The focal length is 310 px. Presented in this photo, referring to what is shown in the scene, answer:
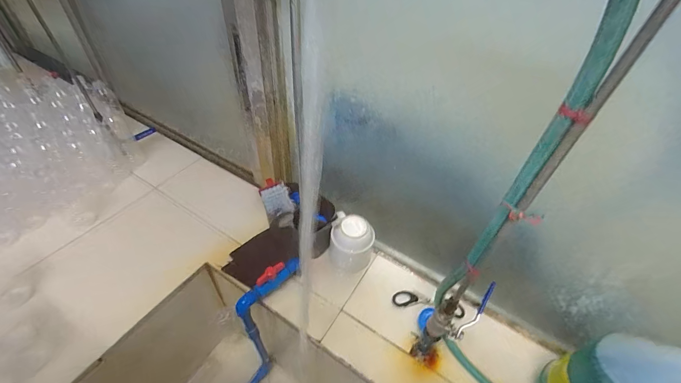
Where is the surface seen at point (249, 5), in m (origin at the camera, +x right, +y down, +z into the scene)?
(-0.145, -0.297, 0.492)

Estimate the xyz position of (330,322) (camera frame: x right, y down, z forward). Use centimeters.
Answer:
(-2.0, 26.8, 63.0)

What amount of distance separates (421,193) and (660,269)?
0.348 metres

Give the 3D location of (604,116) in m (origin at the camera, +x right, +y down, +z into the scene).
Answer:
(0.309, -0.087, 0.361)

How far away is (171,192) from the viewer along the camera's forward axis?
2.795ft

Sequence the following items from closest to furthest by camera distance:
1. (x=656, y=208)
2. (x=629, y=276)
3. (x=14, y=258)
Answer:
(x=656, y=208) → (x=629, y=276) → (x=14, y=258)

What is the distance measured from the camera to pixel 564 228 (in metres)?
0.452

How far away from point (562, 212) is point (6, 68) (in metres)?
1.924

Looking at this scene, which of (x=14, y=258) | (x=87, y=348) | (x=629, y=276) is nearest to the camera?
(x=629, y=276)

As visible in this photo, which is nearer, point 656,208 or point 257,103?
point 656,208

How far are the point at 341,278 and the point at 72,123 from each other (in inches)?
30.88

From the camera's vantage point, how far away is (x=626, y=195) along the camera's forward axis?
39.0cm

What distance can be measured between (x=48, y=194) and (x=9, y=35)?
129.8cm

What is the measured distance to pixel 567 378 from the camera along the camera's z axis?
481mm

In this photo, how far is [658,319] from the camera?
0.466 meters

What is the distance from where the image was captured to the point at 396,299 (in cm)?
65.9

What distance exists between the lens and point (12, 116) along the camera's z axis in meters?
0.810

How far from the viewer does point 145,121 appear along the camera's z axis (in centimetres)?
102.7

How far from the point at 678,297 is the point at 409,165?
42.2 centimetres

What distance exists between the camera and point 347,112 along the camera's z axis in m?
0.559

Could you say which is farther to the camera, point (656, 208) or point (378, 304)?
point (378, 304)

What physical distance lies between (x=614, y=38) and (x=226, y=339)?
3.457 ft

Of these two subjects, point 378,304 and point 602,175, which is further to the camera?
point 378,304
